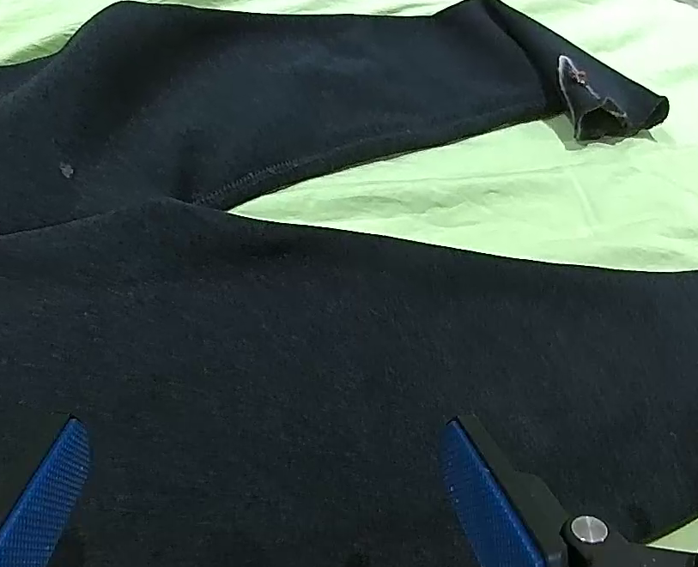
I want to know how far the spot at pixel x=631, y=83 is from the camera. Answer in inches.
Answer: about 14.3 in
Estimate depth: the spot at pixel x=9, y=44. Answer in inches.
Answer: about 10.8 in
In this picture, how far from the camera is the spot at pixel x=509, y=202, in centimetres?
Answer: about 28.5 cm
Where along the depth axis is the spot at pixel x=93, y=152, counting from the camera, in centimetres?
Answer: about 24.4 cm
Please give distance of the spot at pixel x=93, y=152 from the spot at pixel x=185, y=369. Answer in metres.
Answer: about 0.130 m
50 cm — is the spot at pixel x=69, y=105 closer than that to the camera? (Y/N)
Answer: Y
